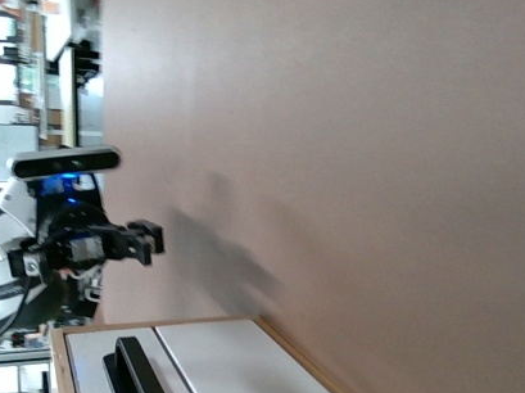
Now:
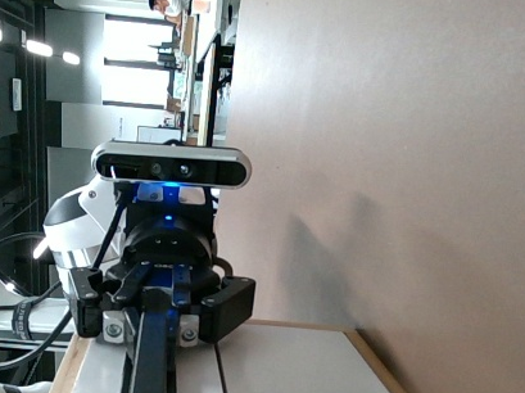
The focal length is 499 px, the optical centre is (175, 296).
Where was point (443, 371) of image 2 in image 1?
[328, 338]
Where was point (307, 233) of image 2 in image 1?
[203, 237]
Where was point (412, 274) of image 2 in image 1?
[297, 270]
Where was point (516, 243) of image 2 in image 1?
[364, 249]
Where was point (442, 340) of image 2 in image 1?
[325, 317]
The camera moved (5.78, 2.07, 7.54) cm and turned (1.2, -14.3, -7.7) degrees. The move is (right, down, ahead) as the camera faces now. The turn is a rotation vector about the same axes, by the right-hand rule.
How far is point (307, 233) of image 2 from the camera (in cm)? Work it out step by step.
In image 1: (203, 237)
Lens distortion: small
Corrected for the turn = (203, 237) rotated by (-1.2, 14.3, 7.7) degrees = (339, 258)
Disparity in x = 339 - 307 = 32 px
Pixels from centre = 339 - 175 = 164 px
Depth = (focal length × move right - pixels from centre × move ahead) / disparity = (499 × 5.78 - 164 × 7.54) / 32 = (2884.22 - 1236.56) / 32 = 1647.66 / 32 = 51.5 cm
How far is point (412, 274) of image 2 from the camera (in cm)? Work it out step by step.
In image 1: (297, 270)
Lens distortion: small
Corrected for the turn = (297, 270) rotated by (-1.2, 14.3, 7.7) degrees = (442, 306)
Disparity in y = 306 - 274 = 32 px
Pixels from centre = 306 - 296 = 10 px
Depth = (focal length × move down - pixels from centre × move ahead) / disparity = (499 × 2.07 - 10 × 7.54) / 32 = (1032.93 - 75.4) / 32 = 957.53 / 32 = 29.9 cm
